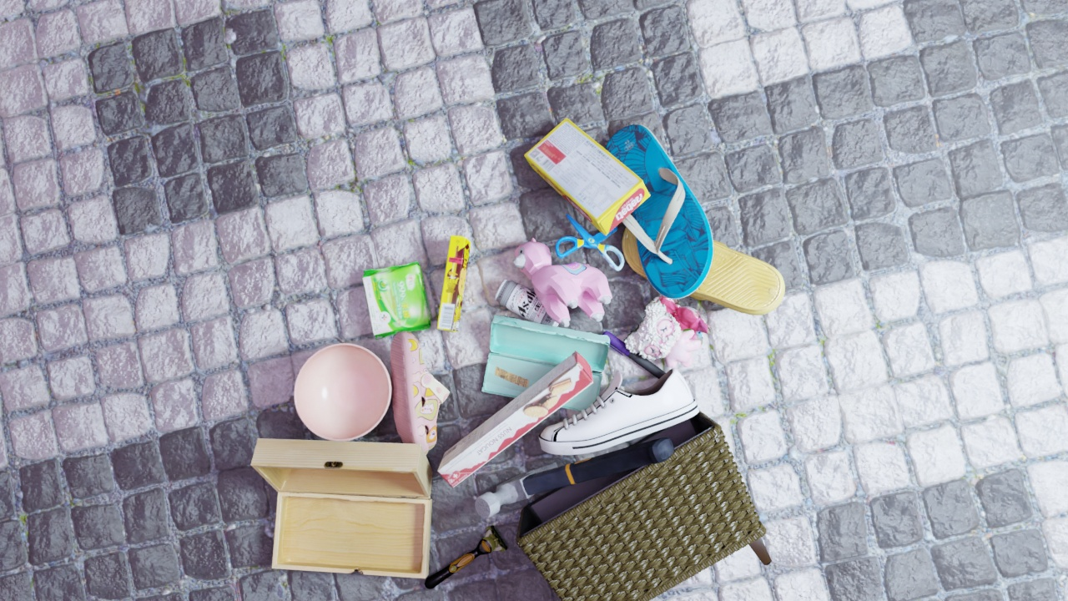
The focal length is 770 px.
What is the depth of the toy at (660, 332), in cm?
116.9
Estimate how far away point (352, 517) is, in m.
1.13
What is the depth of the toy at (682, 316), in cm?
118.9
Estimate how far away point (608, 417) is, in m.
1.12
